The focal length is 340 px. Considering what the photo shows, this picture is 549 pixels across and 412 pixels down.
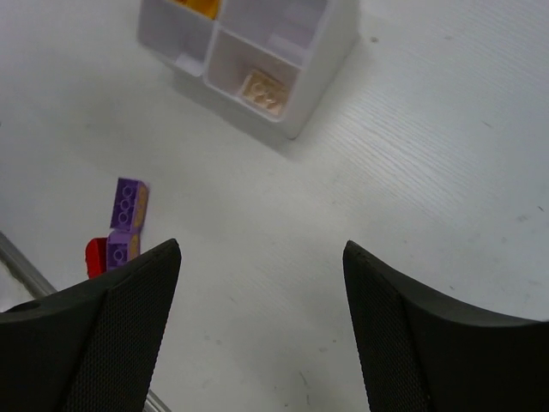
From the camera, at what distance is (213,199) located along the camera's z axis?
0.398 m

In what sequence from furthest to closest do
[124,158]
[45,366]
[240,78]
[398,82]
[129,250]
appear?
1. [124,158]
2. [129,250]
3. [240,78]
4. [398,82]
5. [45,366]

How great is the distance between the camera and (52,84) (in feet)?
1.534

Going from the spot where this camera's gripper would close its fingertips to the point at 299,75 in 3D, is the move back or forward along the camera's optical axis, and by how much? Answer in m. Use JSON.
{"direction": "forward", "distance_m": 0.136}

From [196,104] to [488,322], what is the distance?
0.402 metres

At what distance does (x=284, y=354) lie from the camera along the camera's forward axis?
36.8 centimetres

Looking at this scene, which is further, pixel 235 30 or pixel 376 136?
pixel 376 136

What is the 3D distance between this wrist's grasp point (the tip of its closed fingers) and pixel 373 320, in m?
0.061

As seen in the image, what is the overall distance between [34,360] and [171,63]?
0.340 meters

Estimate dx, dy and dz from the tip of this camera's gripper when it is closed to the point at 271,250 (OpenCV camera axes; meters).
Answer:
(0.003, 0.027, 0.228)

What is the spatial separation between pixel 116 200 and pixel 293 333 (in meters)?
0.262

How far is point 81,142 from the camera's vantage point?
17.74 inches

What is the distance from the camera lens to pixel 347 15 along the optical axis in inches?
11.59

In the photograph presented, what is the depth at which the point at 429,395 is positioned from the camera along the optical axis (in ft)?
0.233

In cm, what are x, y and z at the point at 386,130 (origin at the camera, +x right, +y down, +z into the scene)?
(11.7, -8.4, 35.2)

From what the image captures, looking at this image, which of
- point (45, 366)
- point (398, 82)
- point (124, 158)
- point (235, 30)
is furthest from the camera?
point (124, 158)

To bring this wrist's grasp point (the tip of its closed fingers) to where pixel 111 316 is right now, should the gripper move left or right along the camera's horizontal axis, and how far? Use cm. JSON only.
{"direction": "left", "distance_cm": 3.7}

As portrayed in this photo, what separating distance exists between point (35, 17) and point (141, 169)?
0.960ft

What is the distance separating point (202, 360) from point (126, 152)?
0.275 meters

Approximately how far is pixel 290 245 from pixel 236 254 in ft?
0.211

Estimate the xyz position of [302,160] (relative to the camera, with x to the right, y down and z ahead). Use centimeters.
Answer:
(3.1, -5.6, 37.4)

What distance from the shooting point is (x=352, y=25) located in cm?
32.4

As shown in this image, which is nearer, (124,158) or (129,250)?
(129,250)

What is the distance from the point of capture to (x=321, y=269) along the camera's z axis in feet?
1.189

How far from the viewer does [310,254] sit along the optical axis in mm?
366

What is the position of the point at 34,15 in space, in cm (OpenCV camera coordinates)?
(-34.7, -28.2, 48.2)

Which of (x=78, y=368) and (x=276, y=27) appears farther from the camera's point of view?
(x=276, y=27)
